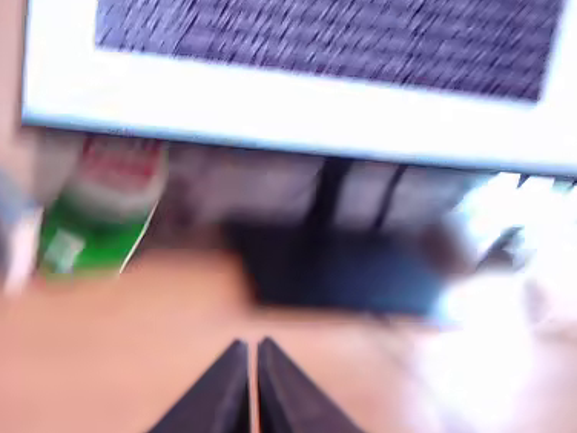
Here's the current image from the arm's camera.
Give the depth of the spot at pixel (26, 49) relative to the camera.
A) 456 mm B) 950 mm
A) 456 mm
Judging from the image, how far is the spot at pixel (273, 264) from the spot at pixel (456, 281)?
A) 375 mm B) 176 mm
B) 176 mm
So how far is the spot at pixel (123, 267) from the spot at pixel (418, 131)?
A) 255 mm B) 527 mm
A) 255 mm
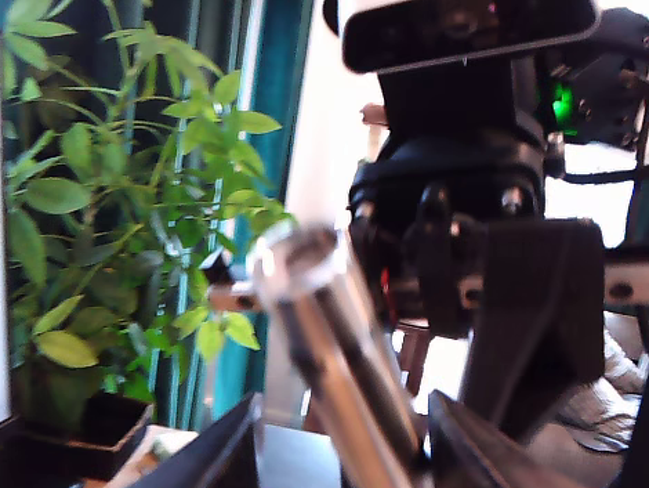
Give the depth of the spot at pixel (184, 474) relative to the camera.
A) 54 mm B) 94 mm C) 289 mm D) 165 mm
B) 94 mm
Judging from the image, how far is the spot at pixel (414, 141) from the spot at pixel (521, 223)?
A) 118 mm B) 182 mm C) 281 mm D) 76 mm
D) 76 mm
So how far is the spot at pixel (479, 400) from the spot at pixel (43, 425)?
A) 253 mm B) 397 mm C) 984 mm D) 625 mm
D) 625 mm
